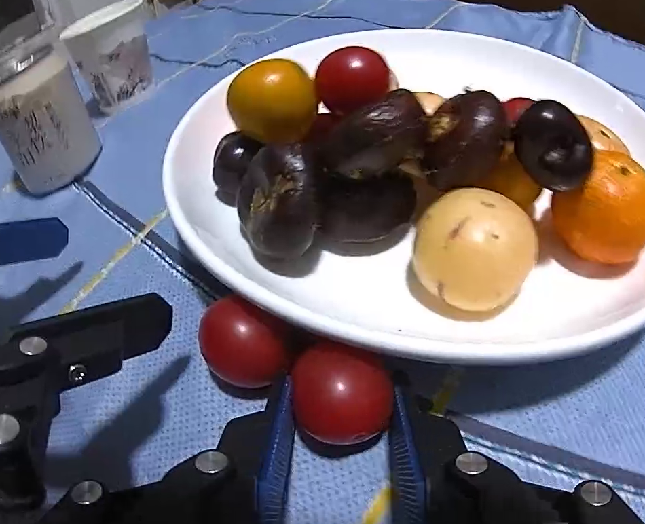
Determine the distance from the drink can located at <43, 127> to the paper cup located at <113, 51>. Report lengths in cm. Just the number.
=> 9.7
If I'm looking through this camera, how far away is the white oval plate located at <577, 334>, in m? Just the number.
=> 0.096
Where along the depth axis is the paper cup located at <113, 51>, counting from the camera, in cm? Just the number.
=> 26.2
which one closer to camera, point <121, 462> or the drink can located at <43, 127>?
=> point <121, 462>
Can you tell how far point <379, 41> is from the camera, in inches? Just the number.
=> 10.3
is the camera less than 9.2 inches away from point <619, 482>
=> Yes
